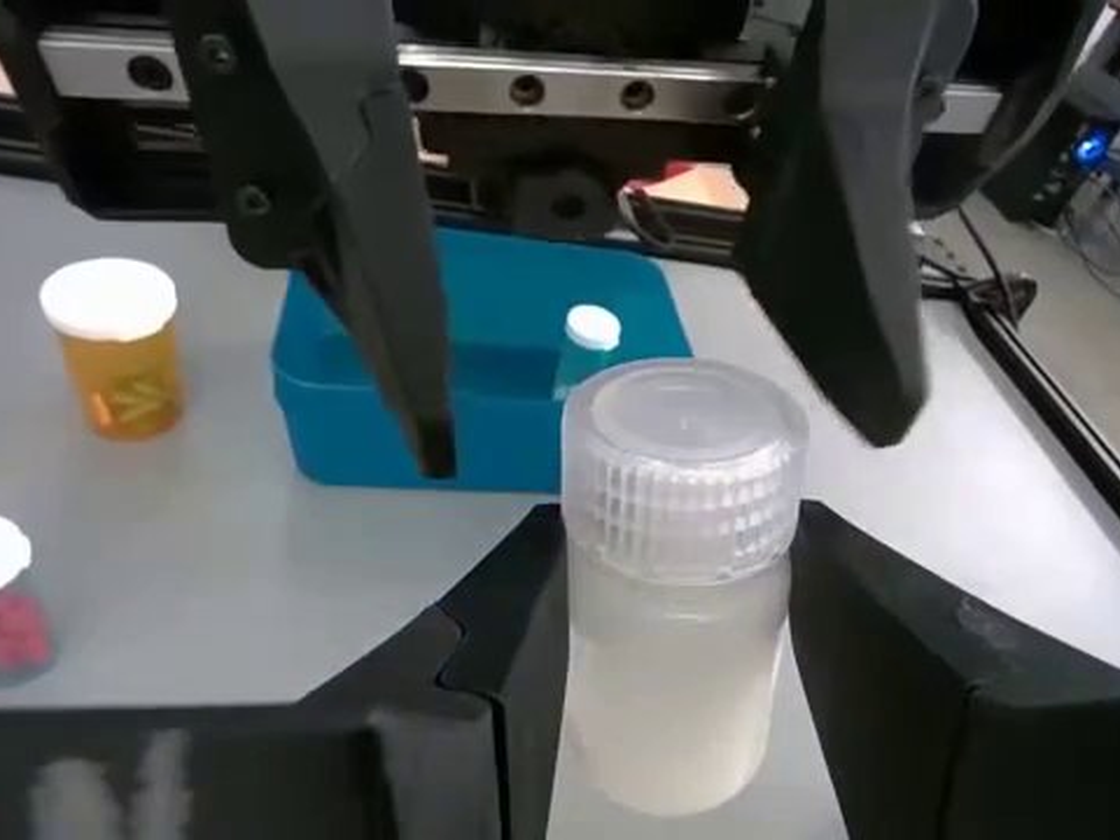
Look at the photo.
Tell me: the round white cap at [682, 430] or the blue plastic bin, which is nearer the camera?
The round white cap is in front.
Does the round white cap at [682, 430] fit in 4 cm of space side to side?
Yes
